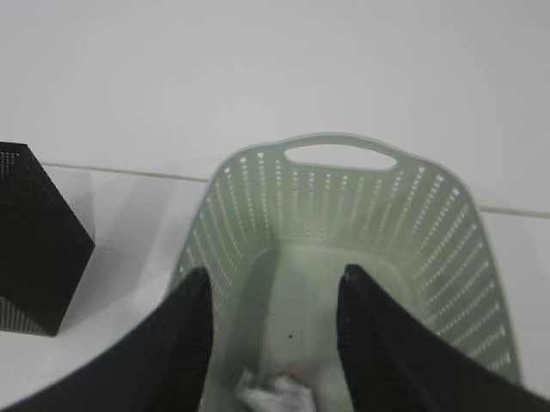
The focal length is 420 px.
> Current distance from fingertips to the crumpled paper at pixel <275, 396>?
16 centimeters
